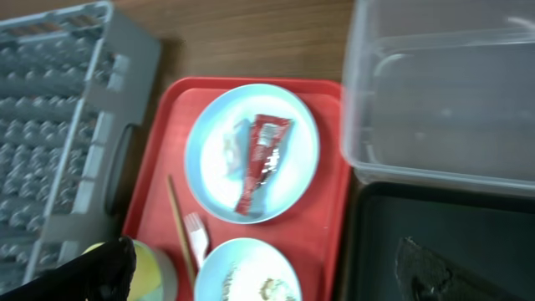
<question>If the plate at pixel (253, 99) marks the destination, how far should the white plastic fork at pixel (197, 234) travel left/right, up/down and forward/back as the camera sees it?</question>
<answer>right: 7.4 centimetres, then up: 18.2 centimetres, then forward: 1.6 centimetres</answer>
<question>In this frame, does nudging the thin wooden stick at pixel (177, 216) right put more distance between it and the gripper? Yes or no?</question>
<answer>no</answer>
<question>With respect to the thin wooden stick at pixel (177, 216), does the plate at pixel (253, 99) appear down or up in the frame?</question>
<answer>up</answer>
